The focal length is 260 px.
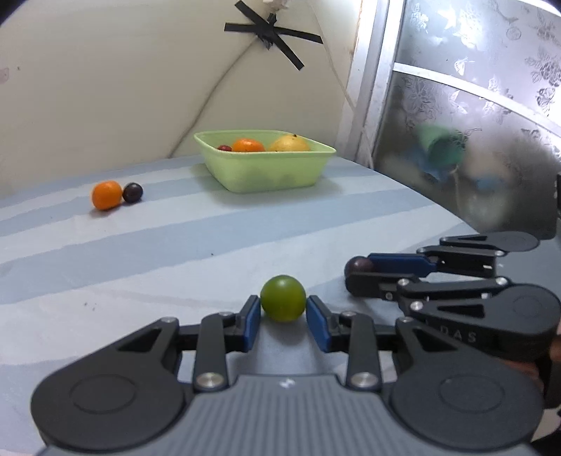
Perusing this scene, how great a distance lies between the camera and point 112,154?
0.350m

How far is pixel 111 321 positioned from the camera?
0.430 ft

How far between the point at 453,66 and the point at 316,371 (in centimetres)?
59.5

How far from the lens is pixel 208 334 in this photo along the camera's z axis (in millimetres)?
86

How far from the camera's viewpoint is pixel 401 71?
46.7 cm

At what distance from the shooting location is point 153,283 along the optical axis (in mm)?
166

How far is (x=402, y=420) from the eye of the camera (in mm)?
43

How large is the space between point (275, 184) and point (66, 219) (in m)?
0.256

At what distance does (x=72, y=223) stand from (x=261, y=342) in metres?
0.232

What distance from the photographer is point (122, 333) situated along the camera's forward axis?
127mm

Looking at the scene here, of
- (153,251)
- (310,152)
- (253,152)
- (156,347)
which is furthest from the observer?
(310,152)

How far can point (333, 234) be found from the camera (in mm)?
254

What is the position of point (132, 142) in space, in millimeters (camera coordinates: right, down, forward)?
(-261, -168, 364)

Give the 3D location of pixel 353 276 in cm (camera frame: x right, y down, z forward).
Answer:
(4.5, 2.4, 17.2)

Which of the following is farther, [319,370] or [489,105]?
[489,105]

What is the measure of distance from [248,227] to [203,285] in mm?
85

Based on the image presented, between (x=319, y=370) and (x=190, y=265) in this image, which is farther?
(x=190, y=265)

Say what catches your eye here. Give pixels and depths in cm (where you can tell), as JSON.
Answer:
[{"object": "frosted glass panel", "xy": [473, 122]}, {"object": "light green bowl", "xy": [266, 168], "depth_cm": 29.1}, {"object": "green round fruit", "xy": [282, 298], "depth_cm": 14.1}]
